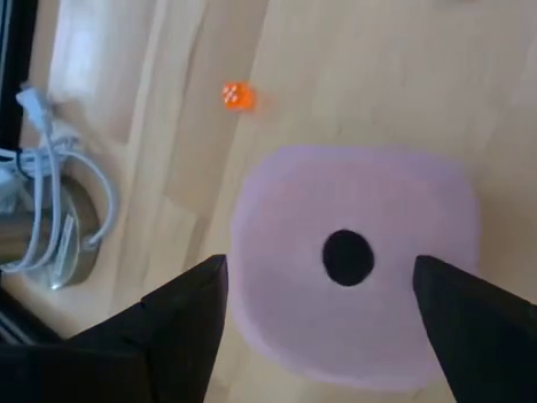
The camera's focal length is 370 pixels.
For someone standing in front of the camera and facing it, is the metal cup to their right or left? right
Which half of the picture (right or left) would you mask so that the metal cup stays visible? right
